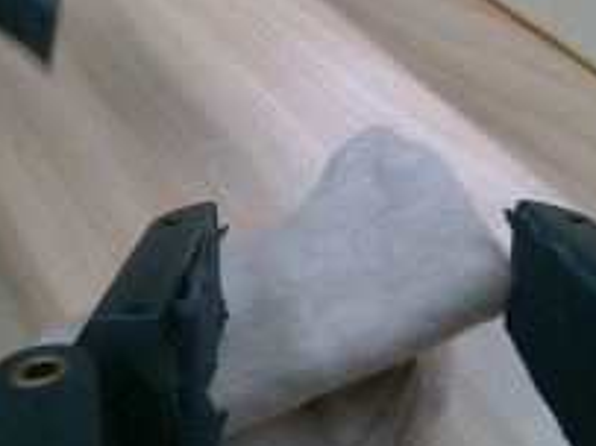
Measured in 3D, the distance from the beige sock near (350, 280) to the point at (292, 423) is 25 millimetres.
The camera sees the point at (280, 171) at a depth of 180 millimetres.
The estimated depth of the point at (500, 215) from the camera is 166 millimetres.
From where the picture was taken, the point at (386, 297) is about 94 millimetres away.
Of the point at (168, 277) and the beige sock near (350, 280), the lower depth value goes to the point at (168, 277).
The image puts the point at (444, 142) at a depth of 180 millimetres.
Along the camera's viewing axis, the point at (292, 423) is 101 millimetres out.
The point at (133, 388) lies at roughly 69 millimetres from the camera.
